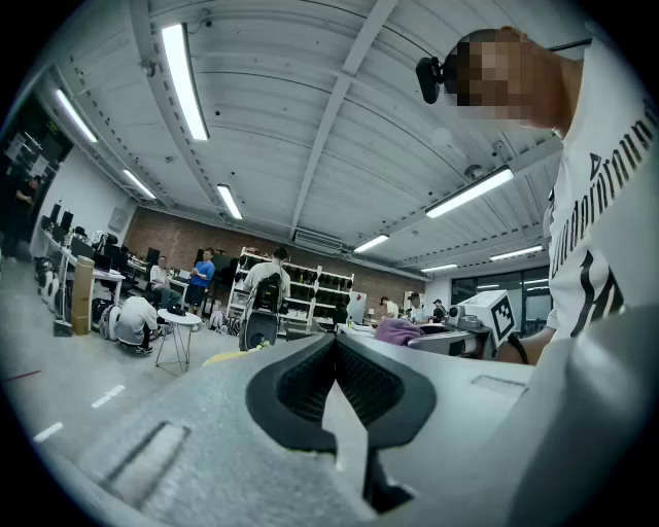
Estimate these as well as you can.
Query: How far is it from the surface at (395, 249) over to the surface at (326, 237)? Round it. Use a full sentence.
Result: Going straight from the surface at (395, 249) to the surface at (326, 237) covers 2.1 metres.
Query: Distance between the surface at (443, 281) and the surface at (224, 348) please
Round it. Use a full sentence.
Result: The surface at (443, 281) and the surface at (224, 348) sit about 6.3 metres from each other.
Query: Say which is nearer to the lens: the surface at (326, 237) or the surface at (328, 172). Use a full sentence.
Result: From the camera's viewpoint, the closer of the surface at (326, 237) and the surface at (328, 172) is the surface at (328, 172).
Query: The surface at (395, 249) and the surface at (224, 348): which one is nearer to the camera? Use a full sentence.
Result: Between the surface at (224, 348) and the surface at (395, 249), the nearer to the camera turns out to be the surface at (224, 348).
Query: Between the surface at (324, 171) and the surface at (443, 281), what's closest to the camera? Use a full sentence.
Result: Between the surface at (324, 171) and the surface at (443, 281), the one closer to the camera is the surface at (324, 171).
